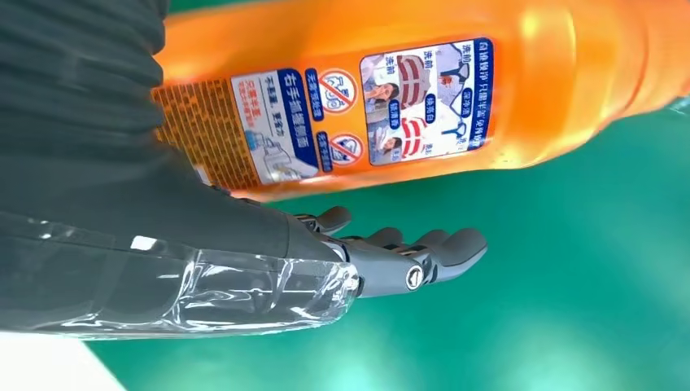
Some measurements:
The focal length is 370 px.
Prompt: Estimate the camera's range to point (251, 58). Give it in cm.
Response: Maybe 11.5 centimeters.

Prompt: Camera distance of point (487, 37) in cm?
Response: It's about 11.5 centimeters away.

Prompt: Give me the depth of point (383, 58). Give it in cm.
Response: I'd say 11.5 centimeters.

Prompt: Work out how far point (401, 28) is from the camera's viewpoint. Give it in cm.
Response: Roughly 11.3 centimeters.

